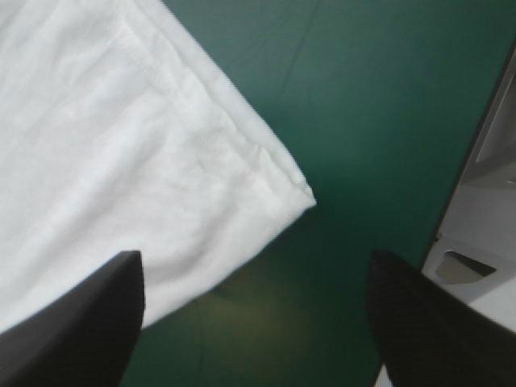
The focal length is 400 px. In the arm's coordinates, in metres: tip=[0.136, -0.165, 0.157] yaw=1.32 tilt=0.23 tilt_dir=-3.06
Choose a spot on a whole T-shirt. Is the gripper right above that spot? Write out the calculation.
Whole T-shirt: at (133, 148)
Where the gripper would land: (269, 216)
Error right in the image ≈ -0.065 m
Error up in the image ≈ 0.035 m
Image right, in the arm's axes = (cos(yaw), sin(yaw)) = (cos(1.32), sin(1.32)) = (0.248, 0.969)
Image up, in the arm's axes = (-sin(yaw), cos(yaw)) = (-0.969, 0.248)
Move = error right * image right + error up * image up = -0.065 * (0.248, 0.969) + 0.035 * (-0.969, 0.248) = (-0.050, -0.054) m
Target = tip + move = (0.136, -0.165) + (-0.050, -0.054) = (0.086, -0.219) m
Length of the move = sqrt((-0.050)^2 + (-0.054)^2) = 0.074 m
Lined up (within 0.02 m)? 0.074 >= 0.02, so no
